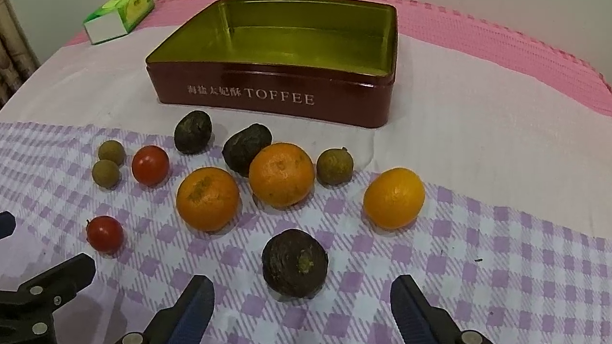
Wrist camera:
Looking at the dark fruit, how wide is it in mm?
Approximately 34 millimetres.
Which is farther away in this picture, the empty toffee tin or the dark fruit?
The empty toffee tin.
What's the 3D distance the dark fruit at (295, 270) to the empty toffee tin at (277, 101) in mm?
Approximately 150 millimetres.
